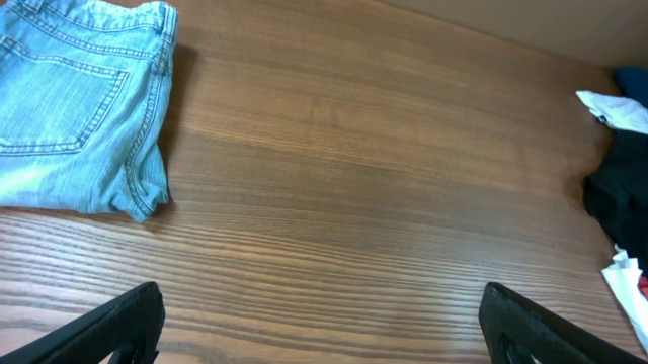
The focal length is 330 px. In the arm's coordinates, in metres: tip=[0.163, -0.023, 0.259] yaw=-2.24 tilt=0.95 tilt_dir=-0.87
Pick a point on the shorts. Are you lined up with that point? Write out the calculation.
Shorts: pixel (86, 50)
Going straight down, the gripper lands at: (251, 334)
Offset right in the image ~ -0.224 m
Offset up in the image ~ 0.295 m
Image right, in the arm's axes = (cos(yaw), sin(yaw)) = (cos(-2.24), sin(-2.24)) = (-0.620, -0.784)
Image up, in the arm's axes = (-sin(yaw), cos(yaw)) = (0.784, -0.620)
Move = offset right * image right + offset up * image up = -0.224 * (-0.620, -0.784) + 0.295 * (0.784, -0.620) = (0.370, -0.007) m
Goal = tip + move = (0.163, -0.023) + (0.370, -0.007) = (0.533, -0.030) m
Distance to move = sqrt(0.370**2 + (-0.007)**2) = 0.370 m
Lined up (within 0.02 m)? 0.370 >= 0.02, so no
